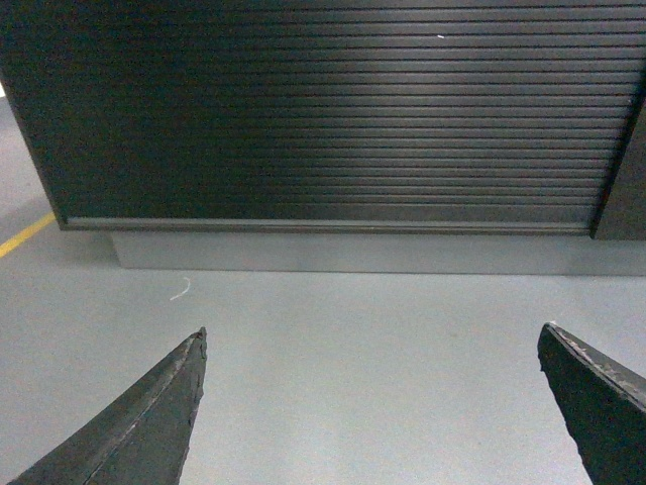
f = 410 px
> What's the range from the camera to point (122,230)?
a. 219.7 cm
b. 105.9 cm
b. 105.9 cm
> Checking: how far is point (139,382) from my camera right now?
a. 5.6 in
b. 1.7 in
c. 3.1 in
c. 3.1 in
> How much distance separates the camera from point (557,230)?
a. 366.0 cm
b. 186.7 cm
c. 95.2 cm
c. 95.2 cm
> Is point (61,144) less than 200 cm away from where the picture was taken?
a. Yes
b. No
a. Yes
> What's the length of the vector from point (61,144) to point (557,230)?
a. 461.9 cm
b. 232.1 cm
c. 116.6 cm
c. 116.6 cm
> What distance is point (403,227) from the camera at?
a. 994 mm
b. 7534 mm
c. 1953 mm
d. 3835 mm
a. 994 mm
